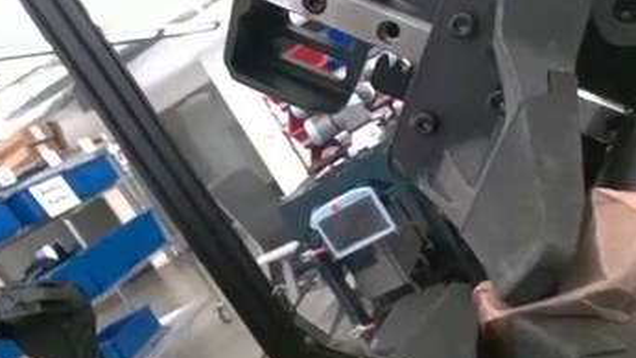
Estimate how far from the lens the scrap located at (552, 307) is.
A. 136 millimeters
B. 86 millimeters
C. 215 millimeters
B

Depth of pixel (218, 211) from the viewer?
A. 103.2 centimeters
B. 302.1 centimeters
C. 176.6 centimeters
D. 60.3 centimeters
D

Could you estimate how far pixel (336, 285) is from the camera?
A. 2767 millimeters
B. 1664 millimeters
A

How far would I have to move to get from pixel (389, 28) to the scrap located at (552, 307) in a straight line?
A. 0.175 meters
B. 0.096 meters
B

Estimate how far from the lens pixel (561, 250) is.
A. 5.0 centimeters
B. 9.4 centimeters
B

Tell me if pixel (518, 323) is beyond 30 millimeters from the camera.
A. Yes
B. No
A

